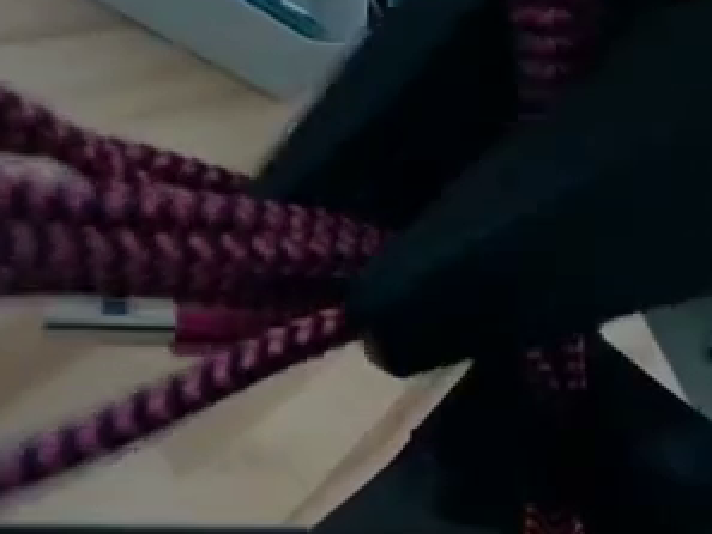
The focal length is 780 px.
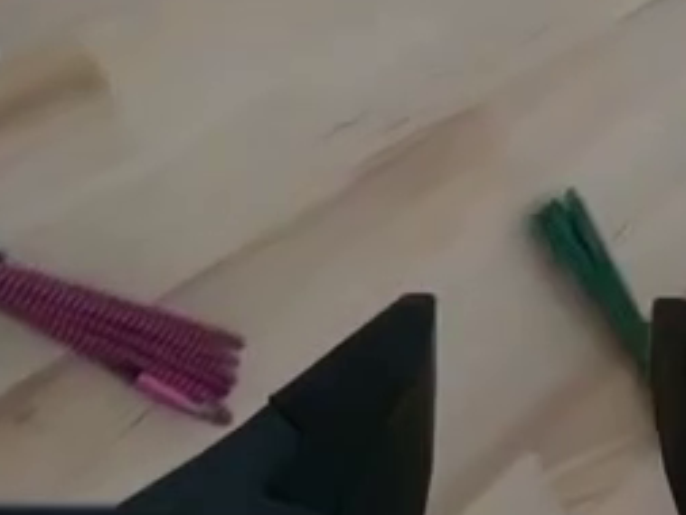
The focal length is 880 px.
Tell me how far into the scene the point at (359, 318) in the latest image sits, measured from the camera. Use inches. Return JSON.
{"value_in": 13.6}
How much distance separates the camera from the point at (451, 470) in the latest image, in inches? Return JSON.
{"value_in": 14.2}
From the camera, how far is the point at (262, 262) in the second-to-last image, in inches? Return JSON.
{"value_in": 3.0}
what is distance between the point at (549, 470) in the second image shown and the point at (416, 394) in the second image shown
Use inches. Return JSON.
{"value_in": 12.5}
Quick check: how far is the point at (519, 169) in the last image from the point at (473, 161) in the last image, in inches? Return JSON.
{"value_in": 1.0}
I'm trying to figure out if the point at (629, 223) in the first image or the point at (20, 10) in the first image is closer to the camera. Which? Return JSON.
{"value": "point at (629, 223) in the first image"}
